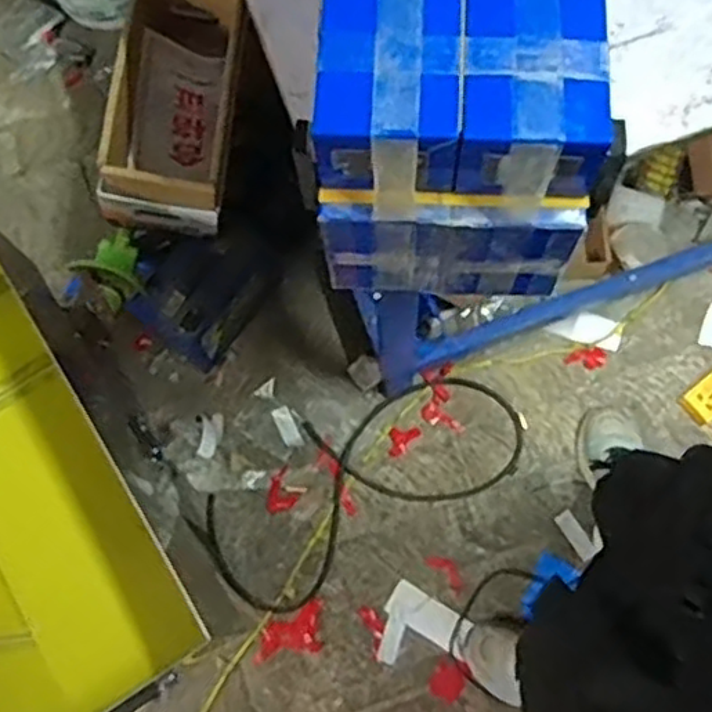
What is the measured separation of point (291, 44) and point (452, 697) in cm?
101.3

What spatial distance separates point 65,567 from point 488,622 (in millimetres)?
674

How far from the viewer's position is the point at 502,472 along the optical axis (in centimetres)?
142.8

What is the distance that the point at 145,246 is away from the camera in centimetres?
143.9

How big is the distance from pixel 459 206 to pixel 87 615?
2.820ft

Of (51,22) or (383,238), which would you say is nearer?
(383,238)

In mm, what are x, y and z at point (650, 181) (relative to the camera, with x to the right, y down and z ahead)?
(549, -325, 1516)

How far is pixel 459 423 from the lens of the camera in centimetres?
145.6

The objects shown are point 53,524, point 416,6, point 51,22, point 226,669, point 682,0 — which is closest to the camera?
point 416,6

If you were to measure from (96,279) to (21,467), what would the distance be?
0.321 m

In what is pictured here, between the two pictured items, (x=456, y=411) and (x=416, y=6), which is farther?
(x=456, y=411)

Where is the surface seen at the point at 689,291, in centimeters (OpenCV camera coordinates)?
(61.0, -11.9, 149.0)

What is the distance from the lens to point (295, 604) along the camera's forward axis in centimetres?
137.5

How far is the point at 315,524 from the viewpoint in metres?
1.419

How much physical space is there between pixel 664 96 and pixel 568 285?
28.34 inches

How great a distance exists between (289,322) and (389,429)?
266 mm

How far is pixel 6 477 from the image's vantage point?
1.190 metres

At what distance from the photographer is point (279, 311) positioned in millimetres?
1487

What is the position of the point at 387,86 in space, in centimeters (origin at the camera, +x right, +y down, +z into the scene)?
(2.1, -18.0, 54.4)

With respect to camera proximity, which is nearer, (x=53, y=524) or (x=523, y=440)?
(x=53, y=524)

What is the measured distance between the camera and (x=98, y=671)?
3.767 ft

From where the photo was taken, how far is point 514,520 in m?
1.404

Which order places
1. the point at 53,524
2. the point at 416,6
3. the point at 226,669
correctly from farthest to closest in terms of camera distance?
the point at 226,669, the point at 53,524, the point at 416,6
